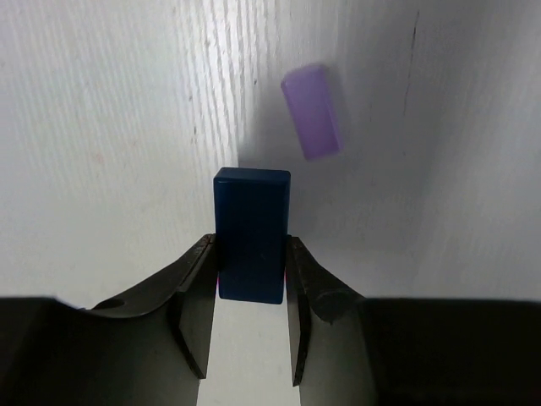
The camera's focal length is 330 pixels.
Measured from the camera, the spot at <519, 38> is 12.2 cm away.
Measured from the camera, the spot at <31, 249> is 19.3 cm away.
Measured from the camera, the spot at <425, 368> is 3.0 cm away.
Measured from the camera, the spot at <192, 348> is 9.5 cm away.
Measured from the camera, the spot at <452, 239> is 16.3 cm away.
